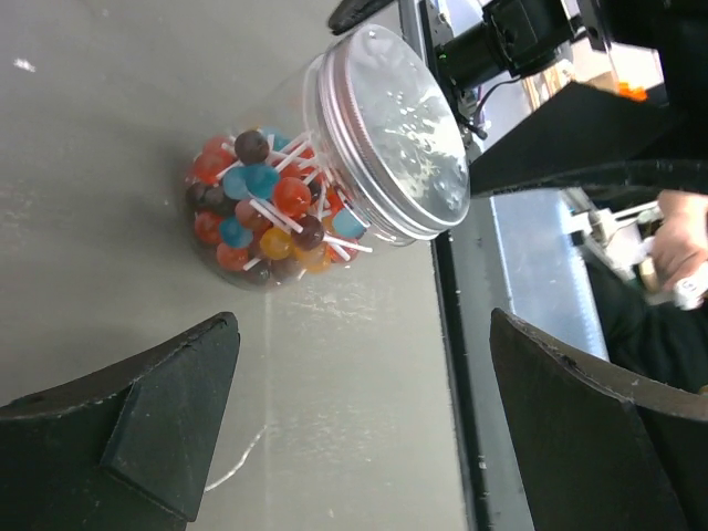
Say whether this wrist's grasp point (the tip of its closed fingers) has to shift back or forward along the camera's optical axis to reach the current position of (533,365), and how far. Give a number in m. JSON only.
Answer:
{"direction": "back", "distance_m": 0.040}

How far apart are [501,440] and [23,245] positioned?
0.378 meters

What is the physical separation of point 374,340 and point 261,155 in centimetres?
15.5

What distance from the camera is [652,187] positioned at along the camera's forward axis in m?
0.168

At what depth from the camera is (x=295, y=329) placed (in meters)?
0.236

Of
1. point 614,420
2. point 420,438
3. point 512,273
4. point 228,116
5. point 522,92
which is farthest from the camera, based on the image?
point 522,92

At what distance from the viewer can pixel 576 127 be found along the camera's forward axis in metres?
0.184

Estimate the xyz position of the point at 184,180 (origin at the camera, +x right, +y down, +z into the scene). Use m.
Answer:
(-0.084, -0.041, 0.206)

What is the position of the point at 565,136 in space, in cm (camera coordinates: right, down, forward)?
(8.9, -5.6, 18.5)

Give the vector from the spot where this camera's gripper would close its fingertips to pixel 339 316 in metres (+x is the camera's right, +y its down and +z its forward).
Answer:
(-0.014, 0.012, 0.118)

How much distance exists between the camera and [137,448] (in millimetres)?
84

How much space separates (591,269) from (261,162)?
901 mm

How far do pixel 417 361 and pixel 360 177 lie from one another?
0.209m

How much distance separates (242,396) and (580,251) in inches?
31.98

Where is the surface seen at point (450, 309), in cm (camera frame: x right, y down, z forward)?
(8.2, 3.8, 38.8)

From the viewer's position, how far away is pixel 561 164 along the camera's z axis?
0.178 meters

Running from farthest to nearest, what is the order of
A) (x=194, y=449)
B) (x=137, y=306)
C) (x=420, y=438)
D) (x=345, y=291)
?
(x=420, y=438), (x=345, y=291), (x=137, y=306), (x=194, y=449)

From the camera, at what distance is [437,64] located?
1.633ft

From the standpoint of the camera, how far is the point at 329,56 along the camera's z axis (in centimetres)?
14.9

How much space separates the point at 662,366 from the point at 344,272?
3.321 ft

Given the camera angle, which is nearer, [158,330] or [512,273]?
[158,330]

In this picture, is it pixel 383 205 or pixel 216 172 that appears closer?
pixel 383 205

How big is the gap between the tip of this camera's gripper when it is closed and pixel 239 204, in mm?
74

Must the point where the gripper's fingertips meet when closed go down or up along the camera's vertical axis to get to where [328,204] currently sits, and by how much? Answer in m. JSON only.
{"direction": "up", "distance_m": 0.043}

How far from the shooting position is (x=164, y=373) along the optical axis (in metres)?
0.095

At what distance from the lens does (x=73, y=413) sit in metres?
0.067

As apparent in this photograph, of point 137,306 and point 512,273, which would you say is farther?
point 512,273
